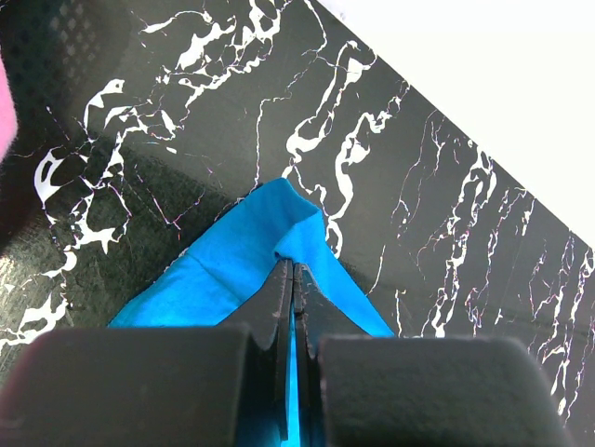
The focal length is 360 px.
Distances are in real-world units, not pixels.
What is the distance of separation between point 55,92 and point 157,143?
0.056 meters

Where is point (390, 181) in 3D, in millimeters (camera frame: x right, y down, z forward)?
(73, -37, 290)

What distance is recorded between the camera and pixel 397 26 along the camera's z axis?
288 millimetres

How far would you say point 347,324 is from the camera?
0.278 ft

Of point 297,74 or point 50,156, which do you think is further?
point 297,74

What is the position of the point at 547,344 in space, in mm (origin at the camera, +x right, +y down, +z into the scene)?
(269, 127, 389)

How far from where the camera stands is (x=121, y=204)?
204 mm

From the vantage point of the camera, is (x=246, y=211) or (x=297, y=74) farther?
(x=297, y=74)

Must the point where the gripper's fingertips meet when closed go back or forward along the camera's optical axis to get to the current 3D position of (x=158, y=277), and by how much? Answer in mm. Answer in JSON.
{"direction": "forward", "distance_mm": 64}

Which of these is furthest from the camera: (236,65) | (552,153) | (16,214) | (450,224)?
(552,153)

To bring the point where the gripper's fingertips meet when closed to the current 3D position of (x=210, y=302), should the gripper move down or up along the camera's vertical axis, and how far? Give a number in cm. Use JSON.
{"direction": "down", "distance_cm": 2.4}

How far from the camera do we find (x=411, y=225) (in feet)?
0.987

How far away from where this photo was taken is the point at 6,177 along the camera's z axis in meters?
0.181

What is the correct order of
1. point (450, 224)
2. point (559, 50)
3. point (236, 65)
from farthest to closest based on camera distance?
point (559, 50) > point (450, 224) > point (236, 65)

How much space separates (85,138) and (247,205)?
0.097 m

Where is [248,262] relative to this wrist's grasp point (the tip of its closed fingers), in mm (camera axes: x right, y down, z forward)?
(-28, 2, 68)

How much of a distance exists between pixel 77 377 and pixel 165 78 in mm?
217

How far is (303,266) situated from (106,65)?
16.3cm

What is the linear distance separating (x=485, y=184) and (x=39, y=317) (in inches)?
14.17

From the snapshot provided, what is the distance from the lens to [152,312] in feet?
0.649

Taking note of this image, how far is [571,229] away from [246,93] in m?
0.395

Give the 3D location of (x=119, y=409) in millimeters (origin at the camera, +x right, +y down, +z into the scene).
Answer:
(-15, 15, 29)

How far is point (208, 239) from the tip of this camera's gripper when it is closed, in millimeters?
87

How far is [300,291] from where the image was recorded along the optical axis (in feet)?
0.359

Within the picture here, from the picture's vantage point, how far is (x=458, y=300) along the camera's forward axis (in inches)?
12.87

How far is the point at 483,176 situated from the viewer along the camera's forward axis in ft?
1.117

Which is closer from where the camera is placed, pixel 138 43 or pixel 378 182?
pixel 138 43
